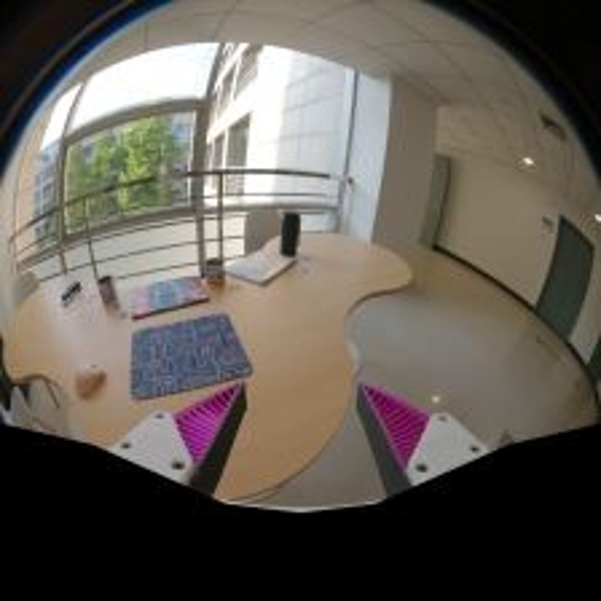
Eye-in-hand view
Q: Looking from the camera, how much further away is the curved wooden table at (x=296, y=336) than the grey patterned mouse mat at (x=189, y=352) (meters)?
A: Approx. 0.10 meters.
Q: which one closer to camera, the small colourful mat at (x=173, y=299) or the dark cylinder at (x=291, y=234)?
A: The small colourful mat.
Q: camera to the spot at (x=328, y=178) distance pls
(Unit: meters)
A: Approx. 2.27 meters.
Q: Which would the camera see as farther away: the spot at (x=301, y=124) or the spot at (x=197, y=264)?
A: The spot at (x=301, y=124).
